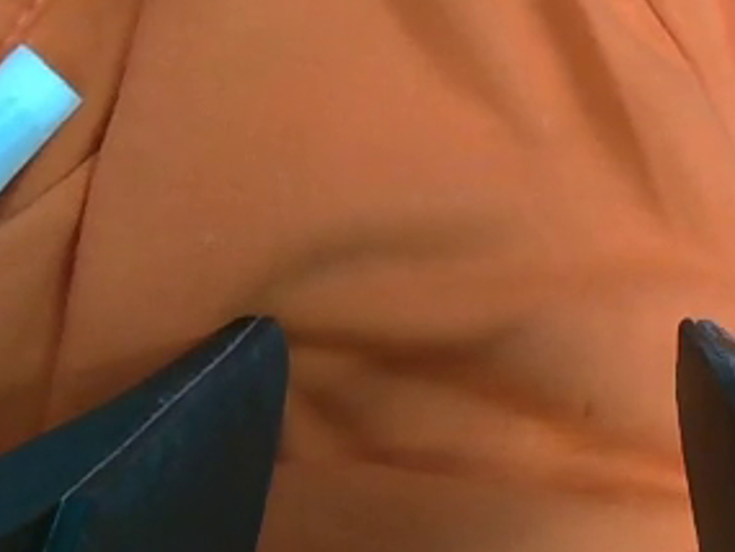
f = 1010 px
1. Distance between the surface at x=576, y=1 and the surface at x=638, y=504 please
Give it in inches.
3.6
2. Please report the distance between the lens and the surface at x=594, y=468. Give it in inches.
7.0
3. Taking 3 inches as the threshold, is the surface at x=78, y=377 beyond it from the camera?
yes
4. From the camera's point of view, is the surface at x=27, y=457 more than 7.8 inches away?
no
